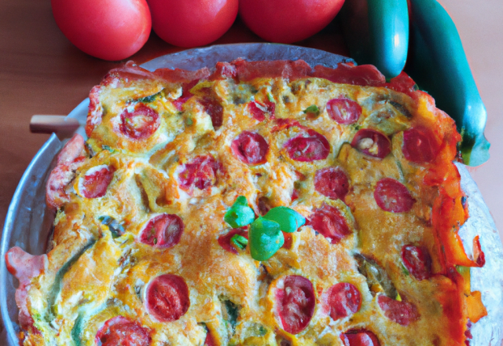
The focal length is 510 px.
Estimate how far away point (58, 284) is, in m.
0.277
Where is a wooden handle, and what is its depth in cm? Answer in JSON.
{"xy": [53, 125], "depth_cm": 34.5}
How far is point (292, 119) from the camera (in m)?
0.317
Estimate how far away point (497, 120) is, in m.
0.432
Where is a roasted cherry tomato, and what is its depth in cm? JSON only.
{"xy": [295, 303], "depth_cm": 27.8}
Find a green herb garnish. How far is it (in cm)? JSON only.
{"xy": [265, 239], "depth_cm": 24.9}
